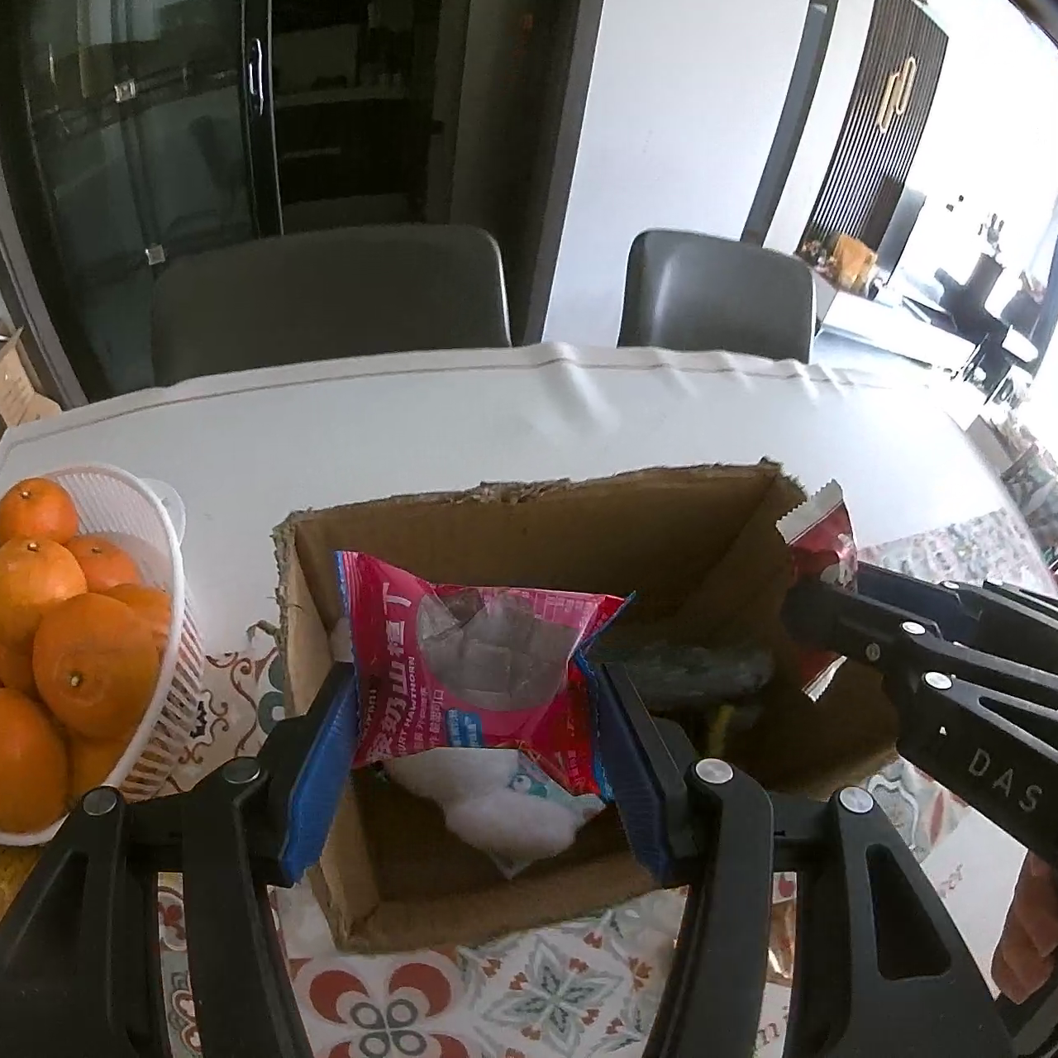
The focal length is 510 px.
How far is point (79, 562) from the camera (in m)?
0.25
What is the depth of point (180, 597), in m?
0.23
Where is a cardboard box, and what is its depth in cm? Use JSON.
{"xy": [695, 540], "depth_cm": 25.0}
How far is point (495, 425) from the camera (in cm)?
43.2
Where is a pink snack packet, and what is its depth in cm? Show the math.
Position in the image: (456, 664)
Opposite edges: (354, 658), (586, 689)
Size in pixels = sqrt((586 - 354)^2 + (689 - 658)^2) = 234 px
Actual size ≈ 5.3 cm
Distance from the camera = focal length * actual size / size in pixels = 510 * 5.3 / 234 = 11.6 cm
